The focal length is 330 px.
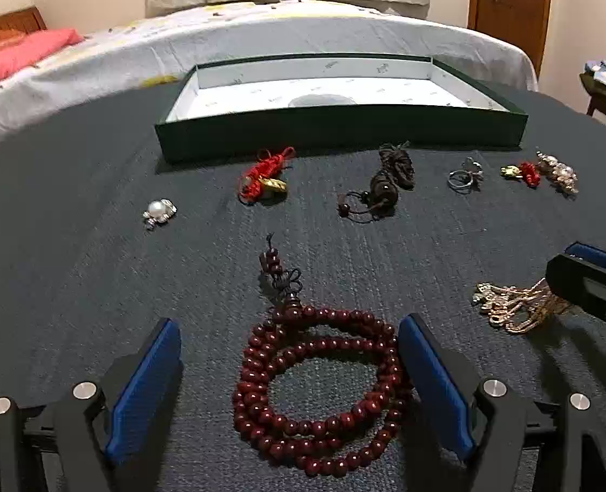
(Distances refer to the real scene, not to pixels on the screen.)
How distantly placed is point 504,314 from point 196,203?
18.7cm

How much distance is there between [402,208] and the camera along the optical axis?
19.4 cm

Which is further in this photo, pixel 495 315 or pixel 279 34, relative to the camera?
pixel 279 34

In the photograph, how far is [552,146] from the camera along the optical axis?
282 mm

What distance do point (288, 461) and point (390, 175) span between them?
0.604 feet

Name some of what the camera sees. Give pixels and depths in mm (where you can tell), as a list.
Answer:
- crystal brooch (559,174): 209 mm
- pearl brooch (159,210): 187 mm
- red-and-gold charm (264,179): 198 mm
- green open box (340,127): 237 mm
- dark red bead necklace (319,390)
- small red charm (527,172): 219 mm

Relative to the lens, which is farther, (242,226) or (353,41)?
(353,41)

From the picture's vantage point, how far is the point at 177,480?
8.7 centimetres

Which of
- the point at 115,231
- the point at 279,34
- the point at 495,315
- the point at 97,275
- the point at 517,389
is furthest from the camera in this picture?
the point at 279,34

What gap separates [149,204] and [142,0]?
6.755ft

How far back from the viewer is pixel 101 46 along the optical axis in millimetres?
646

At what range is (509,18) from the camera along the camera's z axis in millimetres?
1588

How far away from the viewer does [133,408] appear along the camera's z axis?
0.071 metres

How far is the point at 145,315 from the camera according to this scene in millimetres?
139

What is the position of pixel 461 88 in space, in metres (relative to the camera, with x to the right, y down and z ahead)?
(0.200, -0.194, 0.344)

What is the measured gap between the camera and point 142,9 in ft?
4.732

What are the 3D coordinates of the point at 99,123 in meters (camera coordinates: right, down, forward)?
(-0.263, -0.158, 0.347)

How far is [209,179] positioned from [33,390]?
0.174 meters
